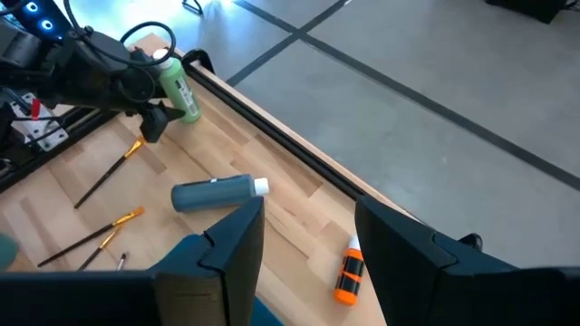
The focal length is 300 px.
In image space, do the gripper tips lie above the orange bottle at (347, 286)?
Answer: Yes.
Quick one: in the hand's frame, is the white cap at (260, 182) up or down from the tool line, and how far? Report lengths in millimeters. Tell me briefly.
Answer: Move the gripper 158 mm down.
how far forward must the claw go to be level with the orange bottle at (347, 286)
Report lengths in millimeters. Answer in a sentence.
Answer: The fingertips would draw level with the orange bottle at (347, 286) after a forward move of 236 mm.
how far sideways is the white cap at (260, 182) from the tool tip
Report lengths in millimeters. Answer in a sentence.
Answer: The lateral offset of the white cap at (260, 182) from the gripper fingertips is 59 mm to the left.
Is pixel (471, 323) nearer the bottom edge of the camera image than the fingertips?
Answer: Yes.
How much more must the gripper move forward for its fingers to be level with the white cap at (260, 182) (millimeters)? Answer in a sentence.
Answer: Depth-wise, along the approach, the white cap at (260, 182) lies in front of the fingers by 366 mm.
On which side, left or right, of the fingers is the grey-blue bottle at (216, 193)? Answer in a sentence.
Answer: The side of the gripper that the grey-blue bottle at (216, 193) is on is the left.
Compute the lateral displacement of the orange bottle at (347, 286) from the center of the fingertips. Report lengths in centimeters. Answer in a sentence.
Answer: The TCP must translate sideways to align with the orange bottle at (347, 286), by 7.4 cm to the right.
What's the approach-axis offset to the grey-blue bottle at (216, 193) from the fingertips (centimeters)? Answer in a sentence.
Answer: The fingertips would draw level with the grey-blue bottle at (216, 193) after a forward move of 34.6 cm.
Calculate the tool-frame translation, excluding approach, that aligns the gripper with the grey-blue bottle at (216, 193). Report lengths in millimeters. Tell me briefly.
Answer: Shift 132 mm to the left and 169 mm down.
